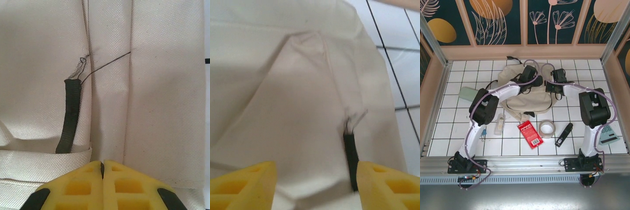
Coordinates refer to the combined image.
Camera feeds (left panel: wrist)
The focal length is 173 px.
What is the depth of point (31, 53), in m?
0.133
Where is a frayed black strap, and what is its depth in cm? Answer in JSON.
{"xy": [71, 118], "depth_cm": 11.2}
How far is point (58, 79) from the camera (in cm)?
12.3
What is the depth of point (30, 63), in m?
0.132
